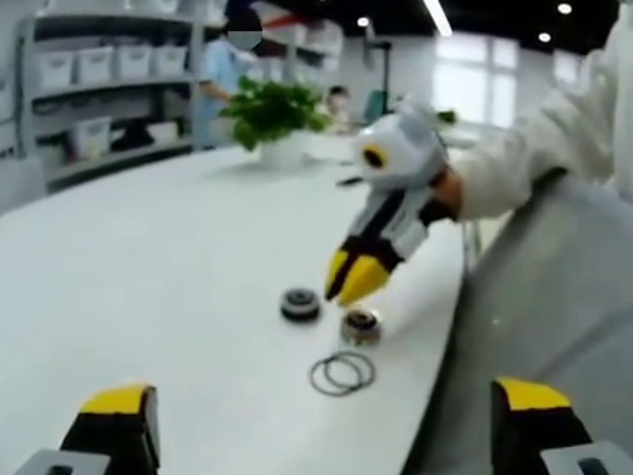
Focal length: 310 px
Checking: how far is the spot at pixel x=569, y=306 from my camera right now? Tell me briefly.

About 16.5 centimeters from the camera.

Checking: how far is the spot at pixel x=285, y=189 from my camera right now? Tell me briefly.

About 78.4 centimeters from the camera.

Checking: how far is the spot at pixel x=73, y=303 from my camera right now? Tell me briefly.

About 30.9 centimeters from the camera.

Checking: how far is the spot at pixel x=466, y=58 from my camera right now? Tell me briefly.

About 409.4 centimeters from the camera.

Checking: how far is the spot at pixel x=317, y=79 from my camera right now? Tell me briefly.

About 421.5 centimeters from the camera.

